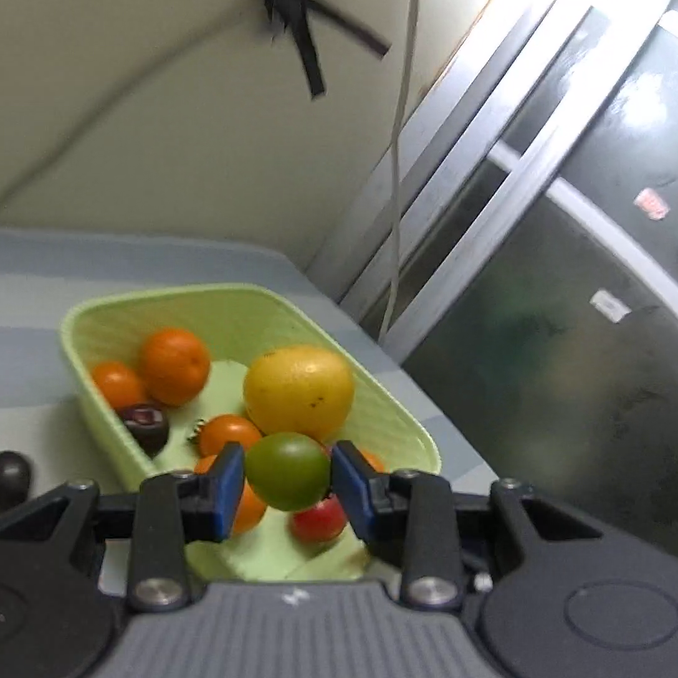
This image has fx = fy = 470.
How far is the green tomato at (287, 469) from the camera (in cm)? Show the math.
Physical size: about 2.5 cm
Edges: (287, 432), (287, 512)
Size in pixels = 512 - 432 = 80 px
Depth = focal length * physical size / size in pixels = 470 * 2.5 / 80 = 14.7 cm
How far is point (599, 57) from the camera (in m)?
0.362
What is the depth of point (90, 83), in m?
0.294
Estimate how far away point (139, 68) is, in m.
0.310
